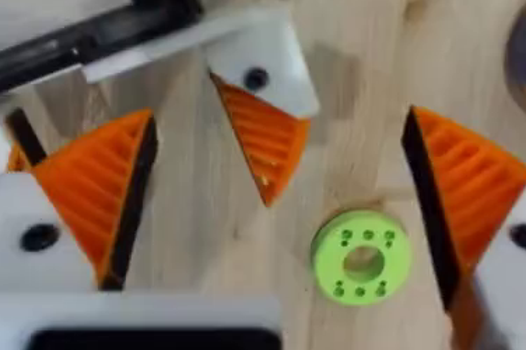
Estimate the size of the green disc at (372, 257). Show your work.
Actual span ≈ 8.8 cm
Edges: (312, 257), (410, 257)
Span in pixels = 410 - 312 = 98 px
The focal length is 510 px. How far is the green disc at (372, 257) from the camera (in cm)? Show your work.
Distance from the camera = focal length · actual span / span in pixels = 510 · 8.8 / 98 = 45.8 cm
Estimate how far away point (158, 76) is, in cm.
40.3
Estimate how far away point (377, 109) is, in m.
0.433
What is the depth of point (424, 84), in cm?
43.2
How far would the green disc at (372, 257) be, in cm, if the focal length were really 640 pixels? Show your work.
Distance from the camera = focal length · actual span / span in pixels = 640 · 8.8 / 98 = 57.5 cm
